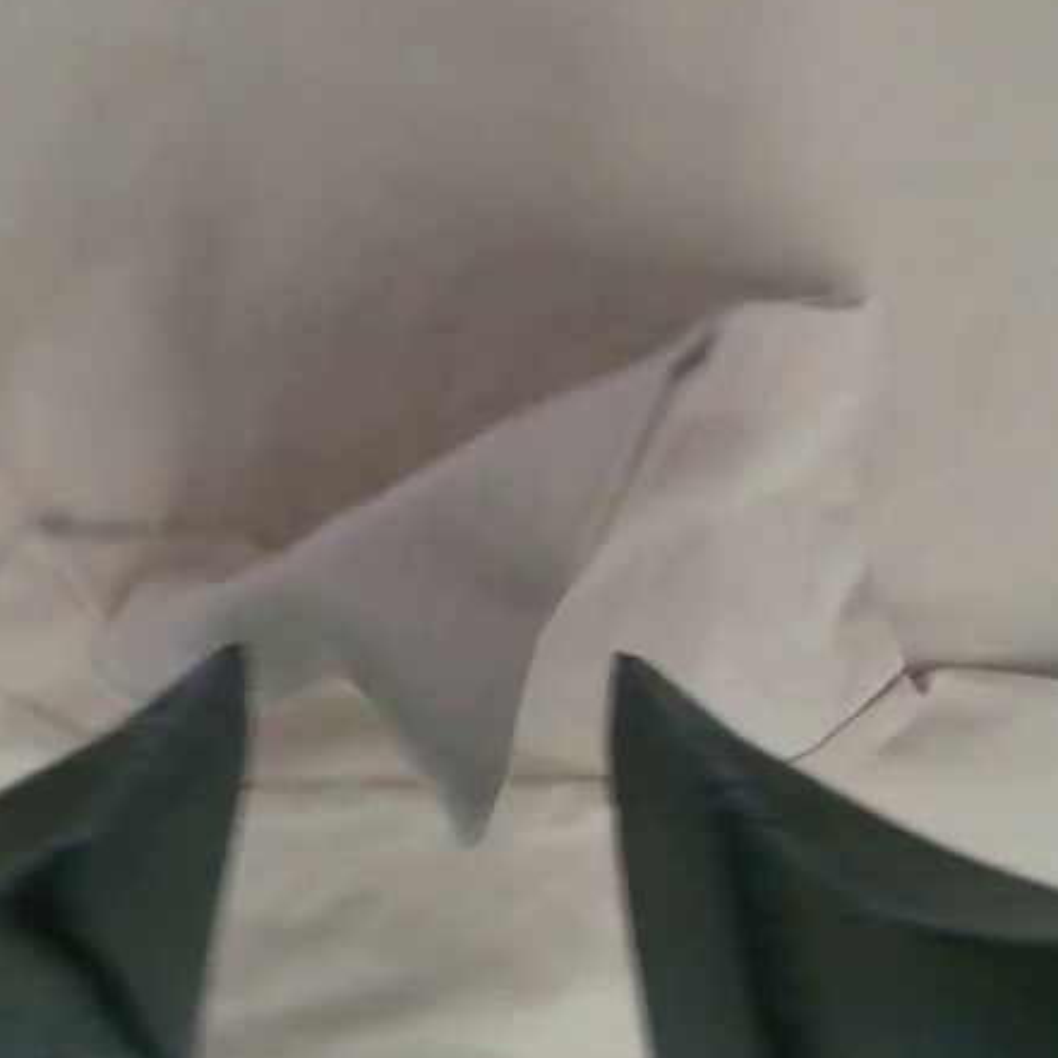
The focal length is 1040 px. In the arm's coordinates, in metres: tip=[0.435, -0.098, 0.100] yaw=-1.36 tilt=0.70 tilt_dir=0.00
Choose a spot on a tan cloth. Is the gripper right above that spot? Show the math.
Tan cloth: at (145, 291)
Where the gripper would land: (369, 573)
Gap right in the image ≈ -0.043 m
Gap up in the image ≈ 0.055 m
Image right, in the arm's axes = (cos(yaw), sin(yaw)) = (cos(-1.36), sin(-1.36)) = (0.209, -0.978)
Image up, in the arm's axes = (-sin(yaw), cos(yaw)) = (0.978, 0.209)
Move = gap right · image right + gap up · image up = -0.043 · (0.209, -0.978) + 0.055 · (0.978, 0.209) = (0.045, 0.054) m
Goal = tip + move = (0.435, -0.098) + (0.045, 0.054) = (0.480, -0.044) m
Length of the move = √(0.045² + 0.054²) = 0.070 m
Lined up (within 0.02 m)? 0.070 ≥ 0.02, so no
